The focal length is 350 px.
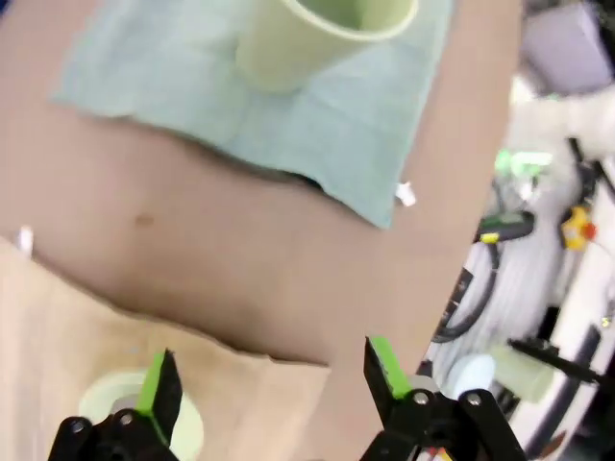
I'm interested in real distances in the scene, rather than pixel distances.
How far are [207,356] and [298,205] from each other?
168 mm

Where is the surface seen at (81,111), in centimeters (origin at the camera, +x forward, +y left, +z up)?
(25.2, 19.4, 11.2)

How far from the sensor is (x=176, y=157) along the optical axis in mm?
287

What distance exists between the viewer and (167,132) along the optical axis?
0.924 ft

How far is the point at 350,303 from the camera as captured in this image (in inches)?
14.22

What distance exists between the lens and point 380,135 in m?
0.338

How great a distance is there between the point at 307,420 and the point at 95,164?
348mm

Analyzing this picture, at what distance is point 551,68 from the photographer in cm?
153.9

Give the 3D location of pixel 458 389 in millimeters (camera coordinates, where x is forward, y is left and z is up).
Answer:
(579, -305, -291)

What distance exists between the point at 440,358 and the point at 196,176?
557 mm

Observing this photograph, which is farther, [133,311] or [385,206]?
[385,206]

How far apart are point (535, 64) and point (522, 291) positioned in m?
1.800

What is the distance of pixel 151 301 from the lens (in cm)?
29.6

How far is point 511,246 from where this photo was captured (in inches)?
25.14

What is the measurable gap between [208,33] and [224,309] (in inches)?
10.27

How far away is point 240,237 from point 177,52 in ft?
0.597

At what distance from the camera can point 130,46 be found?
24.9 cm

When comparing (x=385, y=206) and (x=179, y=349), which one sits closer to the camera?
(x=179, y=349)

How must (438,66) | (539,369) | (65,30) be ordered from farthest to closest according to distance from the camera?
(539,369), (438,66), (65,30)

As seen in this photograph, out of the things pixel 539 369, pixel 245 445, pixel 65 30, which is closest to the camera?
pixel 65 30

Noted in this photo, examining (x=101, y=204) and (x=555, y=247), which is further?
(x=555, y=247)

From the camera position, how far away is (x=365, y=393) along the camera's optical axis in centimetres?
38.7

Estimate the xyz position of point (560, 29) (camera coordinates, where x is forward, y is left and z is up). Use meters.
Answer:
(1.237, -1.408, 1.130)
